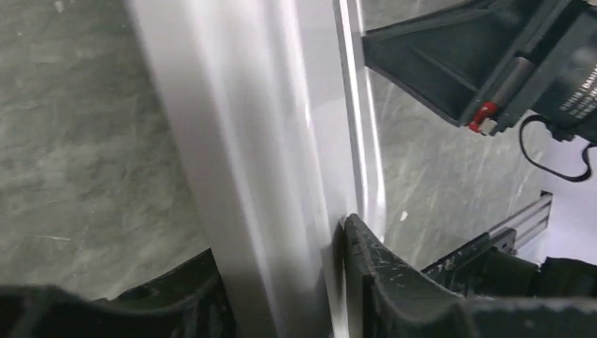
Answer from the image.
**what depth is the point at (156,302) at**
6.8 cm.

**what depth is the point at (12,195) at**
16.7 cm.

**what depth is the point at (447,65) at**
22.2 cm.

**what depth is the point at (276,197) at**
8.8 cm.

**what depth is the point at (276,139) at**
8.5 cm.

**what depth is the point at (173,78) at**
7.6 cm.

